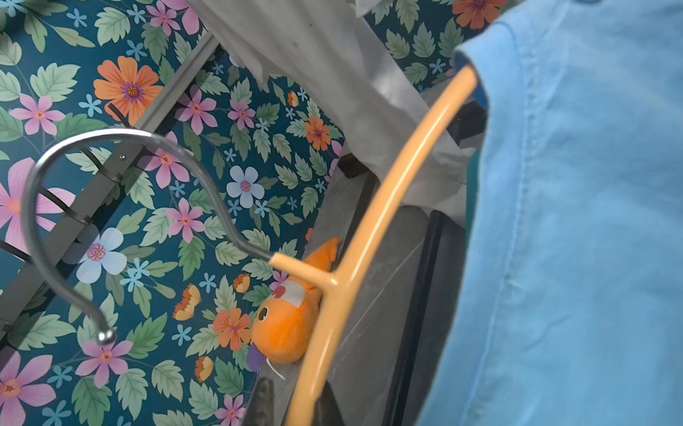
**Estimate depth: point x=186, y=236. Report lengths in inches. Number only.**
21.7

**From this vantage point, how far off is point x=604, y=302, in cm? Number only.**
10.2

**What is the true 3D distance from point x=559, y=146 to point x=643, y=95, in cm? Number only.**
3.7

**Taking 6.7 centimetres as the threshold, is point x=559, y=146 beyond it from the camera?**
yes

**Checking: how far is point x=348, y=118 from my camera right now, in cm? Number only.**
41.2

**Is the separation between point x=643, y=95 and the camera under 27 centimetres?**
yes

